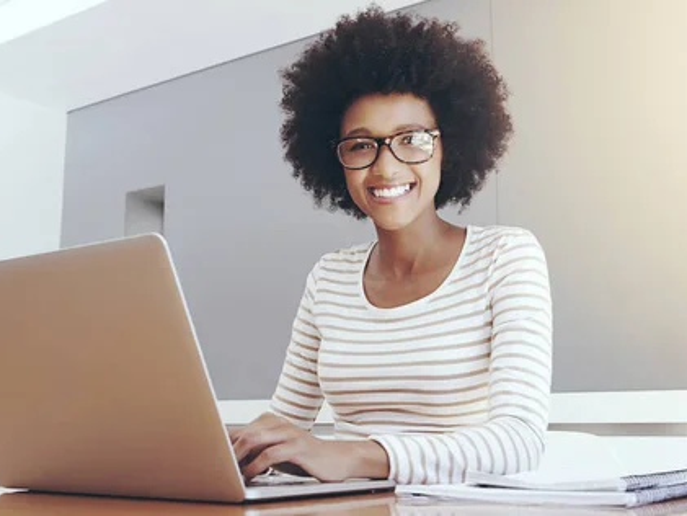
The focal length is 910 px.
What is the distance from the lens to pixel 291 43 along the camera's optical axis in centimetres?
331

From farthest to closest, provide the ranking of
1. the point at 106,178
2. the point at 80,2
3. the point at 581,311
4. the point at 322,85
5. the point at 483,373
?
1. the point at 106,178
2. the point at 80,2
3. the point at 581,311
4. the point at 322,85
5. the point at 483,373

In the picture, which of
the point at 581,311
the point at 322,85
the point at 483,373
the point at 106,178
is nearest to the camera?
the point at 483,373

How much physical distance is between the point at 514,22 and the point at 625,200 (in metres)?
0.66

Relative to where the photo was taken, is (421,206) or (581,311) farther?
(581,311)

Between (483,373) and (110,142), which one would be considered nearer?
(483,373)

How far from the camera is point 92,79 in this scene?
375cm

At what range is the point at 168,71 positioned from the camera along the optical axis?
11.9ft

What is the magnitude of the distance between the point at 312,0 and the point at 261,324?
1125mm

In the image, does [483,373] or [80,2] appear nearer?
[483,373]

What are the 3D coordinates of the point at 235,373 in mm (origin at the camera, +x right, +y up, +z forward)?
(-390, -417, 3293)

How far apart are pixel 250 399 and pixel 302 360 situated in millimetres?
1773

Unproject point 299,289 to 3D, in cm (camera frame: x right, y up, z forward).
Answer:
(-15, -11, 314)

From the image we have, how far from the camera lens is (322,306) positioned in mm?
1469

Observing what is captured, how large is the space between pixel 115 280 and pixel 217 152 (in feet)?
9.34

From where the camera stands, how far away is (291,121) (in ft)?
5.50

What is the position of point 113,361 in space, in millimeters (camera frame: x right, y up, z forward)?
(-178, -80, 702)

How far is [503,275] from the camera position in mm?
1276

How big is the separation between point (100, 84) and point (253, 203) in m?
0.98

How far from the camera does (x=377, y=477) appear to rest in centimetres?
89

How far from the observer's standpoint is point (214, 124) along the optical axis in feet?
11.5

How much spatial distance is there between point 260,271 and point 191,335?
8.65 feet

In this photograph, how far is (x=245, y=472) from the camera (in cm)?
83
